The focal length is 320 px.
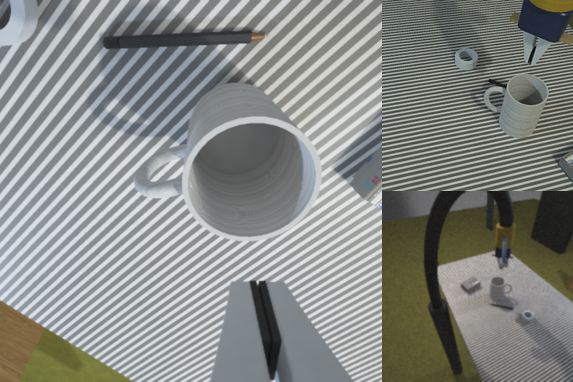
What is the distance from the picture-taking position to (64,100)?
248 millimetres

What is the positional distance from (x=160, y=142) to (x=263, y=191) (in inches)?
3.72

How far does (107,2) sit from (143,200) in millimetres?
155

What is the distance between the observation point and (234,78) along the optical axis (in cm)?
23.7

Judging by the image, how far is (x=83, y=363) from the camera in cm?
183.0

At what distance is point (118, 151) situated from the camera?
26.6 centimetres

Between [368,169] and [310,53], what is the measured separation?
0.103 m

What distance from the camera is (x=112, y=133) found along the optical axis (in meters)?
0.259

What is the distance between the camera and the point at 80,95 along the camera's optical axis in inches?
9.68

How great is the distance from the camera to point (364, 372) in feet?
1.279

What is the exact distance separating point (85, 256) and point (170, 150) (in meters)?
0.156

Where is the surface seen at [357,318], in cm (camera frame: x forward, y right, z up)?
(34.8, 18.0, -13.9)

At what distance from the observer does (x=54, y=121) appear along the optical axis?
0.256m

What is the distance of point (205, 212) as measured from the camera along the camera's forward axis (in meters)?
0.188

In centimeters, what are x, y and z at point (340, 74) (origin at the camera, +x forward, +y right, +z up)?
(23.4, 10.9, 8.5)

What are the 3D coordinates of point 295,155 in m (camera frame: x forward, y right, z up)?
(0.199, 0.065, 0.022)

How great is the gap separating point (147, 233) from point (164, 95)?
0.131 meters

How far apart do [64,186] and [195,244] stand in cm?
13.2
